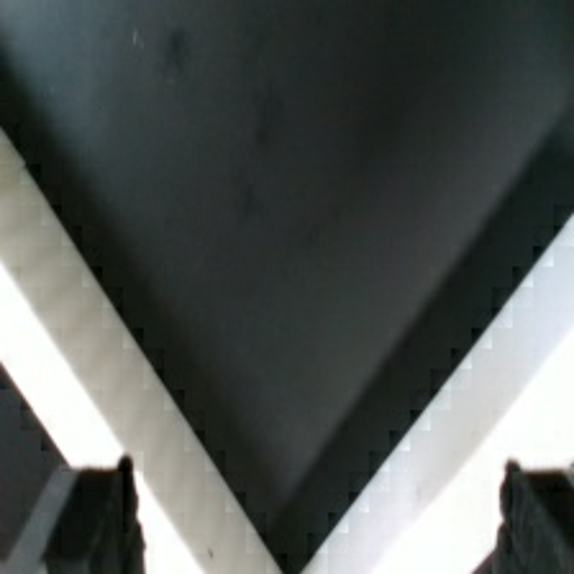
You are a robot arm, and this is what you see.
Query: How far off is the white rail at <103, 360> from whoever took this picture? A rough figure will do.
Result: roughly 16 cm
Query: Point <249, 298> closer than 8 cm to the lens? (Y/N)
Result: N
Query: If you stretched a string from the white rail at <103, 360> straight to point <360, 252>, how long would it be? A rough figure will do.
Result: roughly 10 cm
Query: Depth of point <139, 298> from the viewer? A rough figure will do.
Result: roughly 17 cm
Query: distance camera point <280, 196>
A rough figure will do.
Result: roughly 15 cm
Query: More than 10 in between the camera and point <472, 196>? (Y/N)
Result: N
